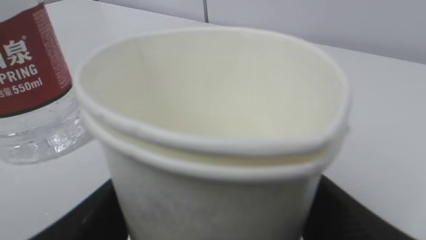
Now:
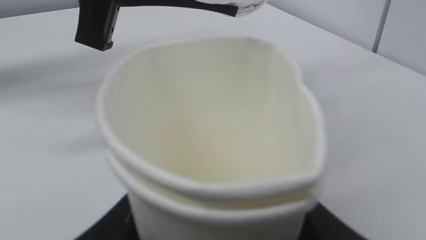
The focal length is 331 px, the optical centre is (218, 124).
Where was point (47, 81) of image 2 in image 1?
out of view
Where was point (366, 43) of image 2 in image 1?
[198, 17]
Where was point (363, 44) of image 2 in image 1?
[197, 19]
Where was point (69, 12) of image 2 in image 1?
out of view
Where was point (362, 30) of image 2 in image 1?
[193, 6]
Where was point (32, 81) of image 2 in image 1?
out of view
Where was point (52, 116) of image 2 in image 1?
out of view
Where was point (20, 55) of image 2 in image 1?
out of view
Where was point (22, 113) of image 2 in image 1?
out of view
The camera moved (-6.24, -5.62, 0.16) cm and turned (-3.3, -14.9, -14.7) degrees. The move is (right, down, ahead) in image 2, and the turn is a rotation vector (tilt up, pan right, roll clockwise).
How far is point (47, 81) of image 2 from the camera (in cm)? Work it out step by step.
Match in image 1: out of view, so can't triangulate
Estimated depth ≈ 40.5 cm
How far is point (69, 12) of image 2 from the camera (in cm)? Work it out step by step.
Match in image 1: out of view, so can't triangulate
Estimated depth ≈ 65.4 cm
